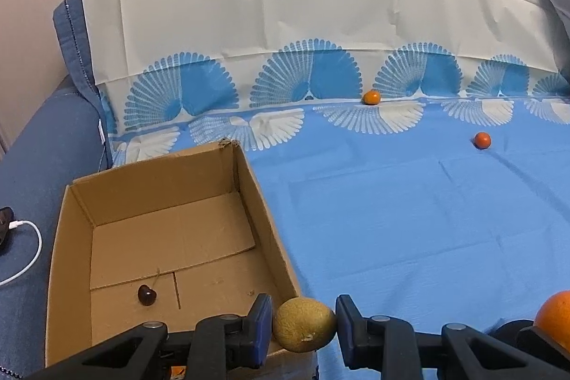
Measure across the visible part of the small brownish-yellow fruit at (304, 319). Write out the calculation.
Physical size ≈ 2.2 cm
Edges: (304, 297), (304, 352)
Size in pixels = 352 - 297 = 55 px
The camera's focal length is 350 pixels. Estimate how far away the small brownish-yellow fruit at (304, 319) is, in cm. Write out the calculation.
Depth = focal length · physical size / size in pixels = 350 · 2.2 / 55 = 14.0 cm
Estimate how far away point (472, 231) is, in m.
0.531
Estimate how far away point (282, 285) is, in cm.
39.5
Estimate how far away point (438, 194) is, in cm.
59.3
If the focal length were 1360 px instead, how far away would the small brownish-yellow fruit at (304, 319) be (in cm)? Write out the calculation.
Depth = focal length · physical size / size in pixels = 1360 · 2.2 / 55 = 54.4 cm
